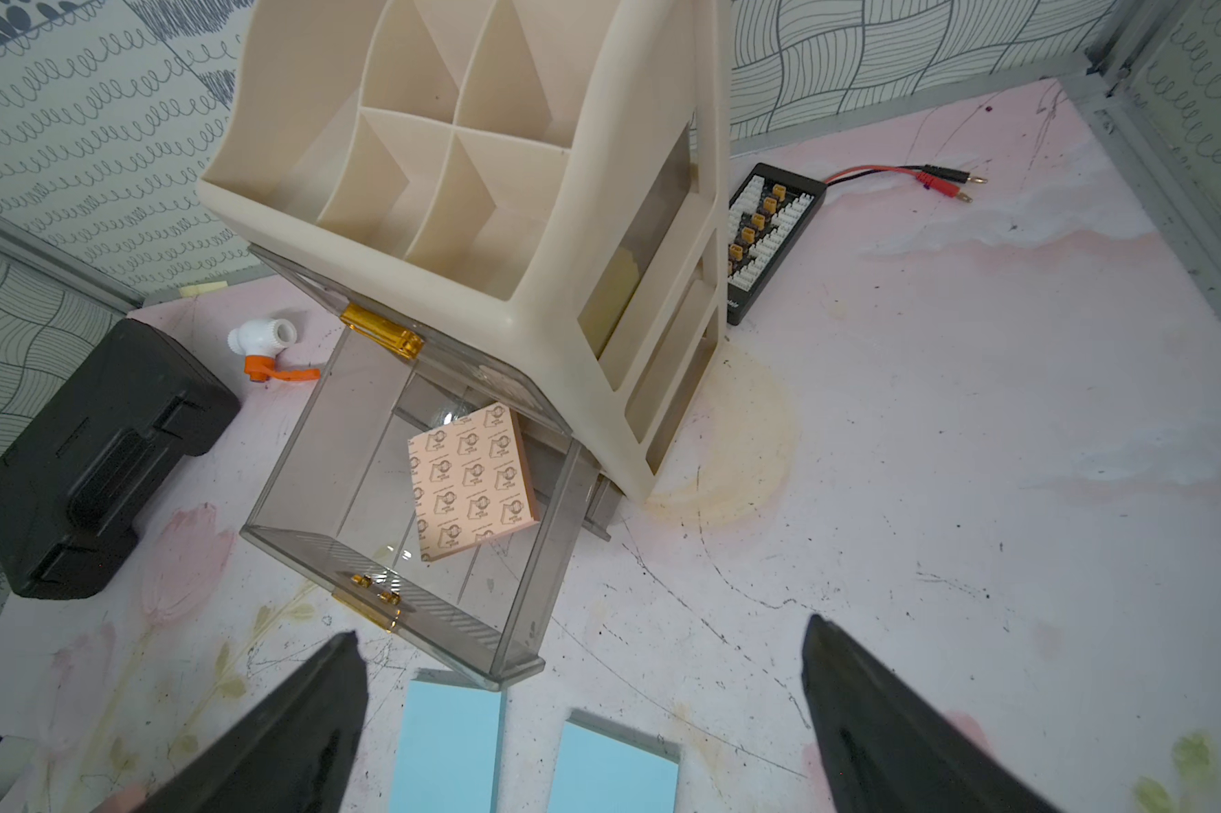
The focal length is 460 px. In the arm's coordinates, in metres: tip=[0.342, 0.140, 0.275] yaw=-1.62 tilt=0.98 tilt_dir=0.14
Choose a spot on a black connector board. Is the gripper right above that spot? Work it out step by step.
Black connector board: pixel (776, 202)
Where the gripper would land: (681, 657)
Gap right in the picture ≈ 0.118 m
Gap up in the picture ≈ 0.333 m
Picture right, in the arm's axes = (cos(yaw), sin(yaw)) = (cos(-1.62), sin(-1.62)) = (-0.049, -0.999)
Picture up, in the arm's axes = (-sin(yaw), cos(yaw)) = (0.999, -0.049)
Move = gap right × picture right + gap up × picture up = 0.118 × (-0.049, -0.999) + 0.333 × (0.999, -0.049) = (0.327, -0.134) m
Target = tip + move = (0.342, 0.140) + (0.327, -0.134) = (0.669, 0.006) m
Length of the move = √(0.327² + (-0.134)²) = 0.353 m
Lined up (within 0.02 m)? 0.353 ≥ 0.02, so no
